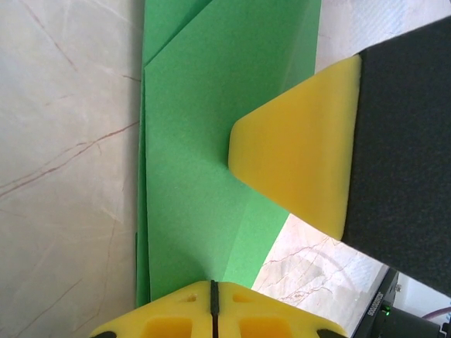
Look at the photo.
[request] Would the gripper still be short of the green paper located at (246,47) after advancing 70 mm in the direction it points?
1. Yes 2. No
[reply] 2
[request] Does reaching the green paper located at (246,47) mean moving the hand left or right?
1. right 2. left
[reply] 1
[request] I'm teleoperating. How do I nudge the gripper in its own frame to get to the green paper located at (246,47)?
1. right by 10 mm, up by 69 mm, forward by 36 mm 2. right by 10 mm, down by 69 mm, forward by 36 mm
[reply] 1
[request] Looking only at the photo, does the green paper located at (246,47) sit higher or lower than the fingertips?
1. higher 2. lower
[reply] 1
